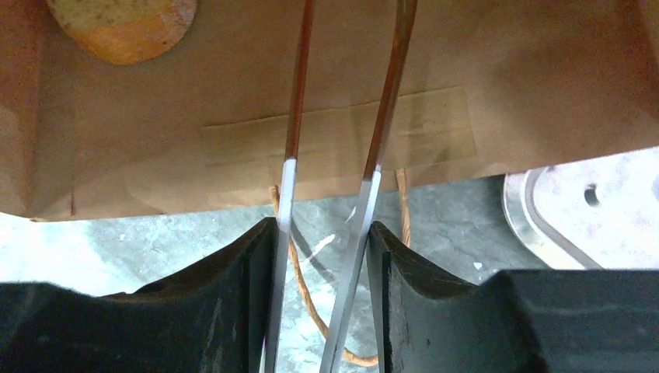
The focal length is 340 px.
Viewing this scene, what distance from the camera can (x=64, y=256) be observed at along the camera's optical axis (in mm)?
210

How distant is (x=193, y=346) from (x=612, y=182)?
21.1 centimetres

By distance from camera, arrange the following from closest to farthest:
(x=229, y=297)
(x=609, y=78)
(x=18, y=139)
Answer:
(x=229, y=297), (x=609, y=78), (x=18, y=139)

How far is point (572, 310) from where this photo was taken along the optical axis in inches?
1.25

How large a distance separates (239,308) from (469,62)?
175mm

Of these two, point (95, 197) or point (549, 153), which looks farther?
point (95, 197)

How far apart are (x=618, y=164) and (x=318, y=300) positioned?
17.8cm

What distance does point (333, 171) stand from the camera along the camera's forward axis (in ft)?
0.64

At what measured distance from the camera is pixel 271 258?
13.4 cm

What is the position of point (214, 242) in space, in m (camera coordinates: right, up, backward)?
(-0.072, -0.034, -0.200)

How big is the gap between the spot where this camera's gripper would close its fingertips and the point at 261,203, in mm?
62

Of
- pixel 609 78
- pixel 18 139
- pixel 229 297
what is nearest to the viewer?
pixel 229 297

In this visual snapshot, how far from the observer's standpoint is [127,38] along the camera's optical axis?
193 mm

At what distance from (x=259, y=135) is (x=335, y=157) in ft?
0.16

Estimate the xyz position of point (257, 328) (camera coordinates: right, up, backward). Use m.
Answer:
(-0.025, -0.047, -0.110)

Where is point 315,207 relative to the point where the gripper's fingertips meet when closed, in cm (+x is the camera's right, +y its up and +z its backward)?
(-0.6, 0.5, -4.5)

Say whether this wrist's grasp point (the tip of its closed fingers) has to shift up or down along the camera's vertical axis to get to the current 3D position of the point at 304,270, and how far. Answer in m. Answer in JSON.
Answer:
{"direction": "down", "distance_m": 0.030}

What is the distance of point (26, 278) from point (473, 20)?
31.5cm

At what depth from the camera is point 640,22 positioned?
7.04 inches

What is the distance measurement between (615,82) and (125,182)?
0.943 ft

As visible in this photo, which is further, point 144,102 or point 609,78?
point 144,102

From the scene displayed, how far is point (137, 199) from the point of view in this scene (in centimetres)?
20.7

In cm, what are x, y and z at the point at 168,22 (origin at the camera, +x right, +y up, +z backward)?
(-9.8, 9.5, -19.6)

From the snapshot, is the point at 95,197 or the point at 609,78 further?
the point at 95,197

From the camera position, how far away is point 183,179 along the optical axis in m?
0.20

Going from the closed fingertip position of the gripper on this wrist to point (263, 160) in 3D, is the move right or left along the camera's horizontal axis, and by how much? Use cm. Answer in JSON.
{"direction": "left", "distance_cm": 3.7}

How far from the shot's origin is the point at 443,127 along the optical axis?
0.19 m
